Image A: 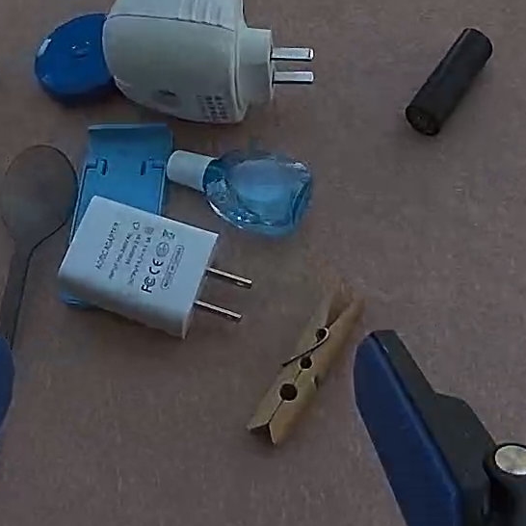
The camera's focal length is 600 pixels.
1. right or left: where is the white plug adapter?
left
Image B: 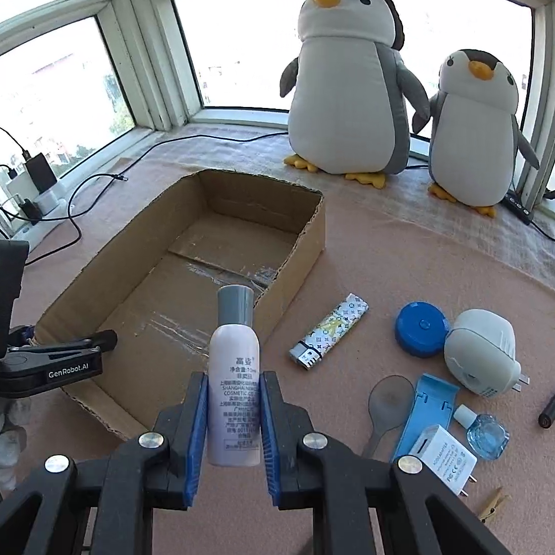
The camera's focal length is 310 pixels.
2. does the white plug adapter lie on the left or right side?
right
